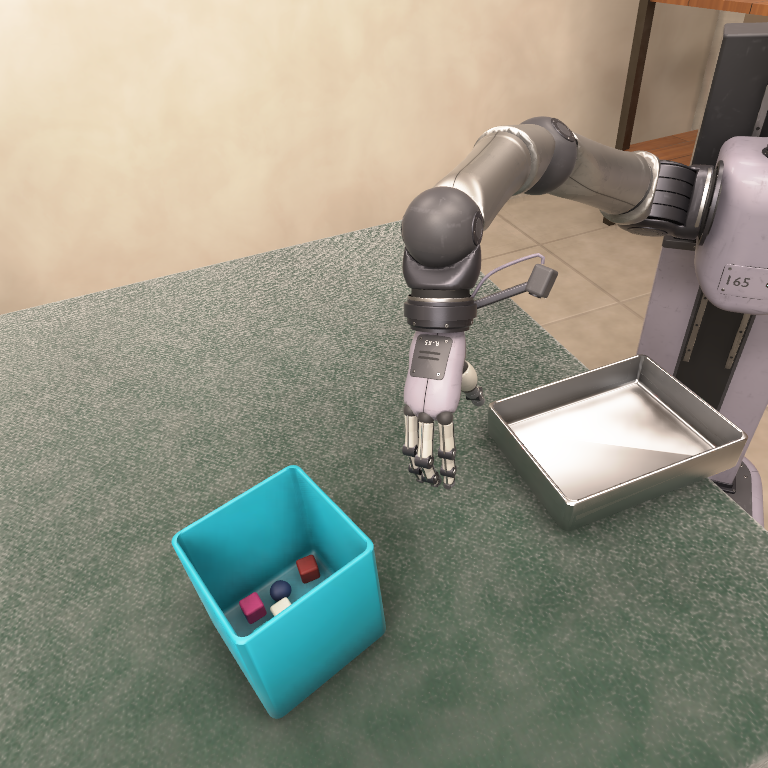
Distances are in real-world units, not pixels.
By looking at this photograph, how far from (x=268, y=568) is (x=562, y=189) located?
0.590 meters

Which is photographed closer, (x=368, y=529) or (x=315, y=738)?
(x=315, y=738)

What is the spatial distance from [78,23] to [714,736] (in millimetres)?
2731

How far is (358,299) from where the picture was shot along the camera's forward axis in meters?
1.049

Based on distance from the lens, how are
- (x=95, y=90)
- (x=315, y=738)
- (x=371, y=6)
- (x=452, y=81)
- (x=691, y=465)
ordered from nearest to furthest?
1. (x=315, y=738)
2. (x=691, y=465)
3. (x=95, y=90)
4. (x=371, y=6)
5. (x=452, y=81)

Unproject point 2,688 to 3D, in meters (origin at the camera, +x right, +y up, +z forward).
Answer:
(-0.363, -0.289, 0.553)

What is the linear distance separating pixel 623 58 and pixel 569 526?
125.65 inches

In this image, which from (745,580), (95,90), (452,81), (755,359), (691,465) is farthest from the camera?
(452,81)

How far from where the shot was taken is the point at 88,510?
0.716m

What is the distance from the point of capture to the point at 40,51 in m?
2.169

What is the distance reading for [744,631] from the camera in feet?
1.766

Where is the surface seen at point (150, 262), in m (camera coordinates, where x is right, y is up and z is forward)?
(-1.108, 0.577, 2.763)

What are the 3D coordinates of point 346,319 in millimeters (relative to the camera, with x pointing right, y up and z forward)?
(-64, 111, 1001)

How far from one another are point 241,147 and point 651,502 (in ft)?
8.122

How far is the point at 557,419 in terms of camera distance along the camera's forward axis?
0.765 metres

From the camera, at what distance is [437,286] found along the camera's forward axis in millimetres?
499

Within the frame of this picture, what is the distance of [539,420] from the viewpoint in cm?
76.6

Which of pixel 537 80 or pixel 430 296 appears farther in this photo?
pixel 537 80

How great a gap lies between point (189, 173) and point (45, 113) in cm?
57.0

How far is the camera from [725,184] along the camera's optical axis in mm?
814

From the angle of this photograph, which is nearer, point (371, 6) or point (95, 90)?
point (95, 90)

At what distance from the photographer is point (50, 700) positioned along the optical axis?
0.541 metres

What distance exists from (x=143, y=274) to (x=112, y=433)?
218.9 centimetres
